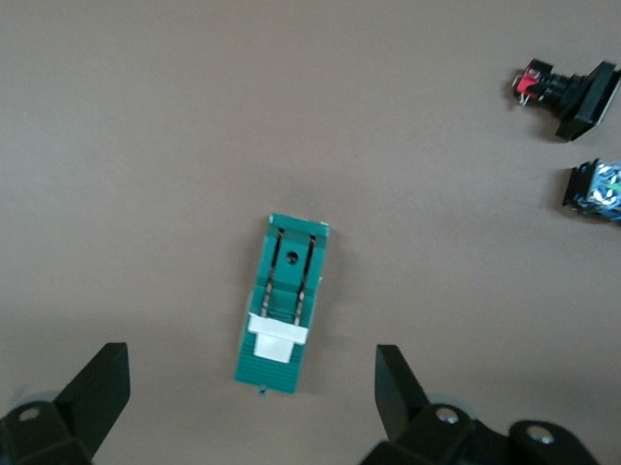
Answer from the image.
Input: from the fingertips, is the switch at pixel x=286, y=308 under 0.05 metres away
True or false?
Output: False
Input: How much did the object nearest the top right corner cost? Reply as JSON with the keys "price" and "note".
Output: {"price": null, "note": "The photo doesn't show what it cost."}
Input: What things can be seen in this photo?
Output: A teal slotted part with a white piece on it, a black part with a bit of red, a black part with a shiny bluish face, and two black gripper fingers, all over a plain greyish surface.
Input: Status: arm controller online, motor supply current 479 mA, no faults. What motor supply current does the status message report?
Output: 479 mA
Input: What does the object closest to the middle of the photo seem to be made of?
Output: Mostly plastic
